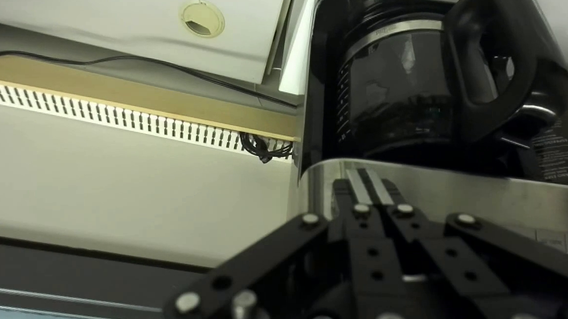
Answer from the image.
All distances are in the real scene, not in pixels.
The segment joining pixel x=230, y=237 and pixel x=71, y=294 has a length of 20.5 cm.
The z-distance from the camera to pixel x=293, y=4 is 56.2 cm.
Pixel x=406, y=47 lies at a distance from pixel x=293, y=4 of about 31.0 cm.
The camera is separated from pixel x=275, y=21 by 58.1 cm.
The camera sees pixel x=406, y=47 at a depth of 30.5 cm.
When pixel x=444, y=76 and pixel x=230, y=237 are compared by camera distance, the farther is pixel x=230, y=237.
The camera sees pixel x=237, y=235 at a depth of 54.2 cm.
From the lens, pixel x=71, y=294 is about 44.9 cm away.
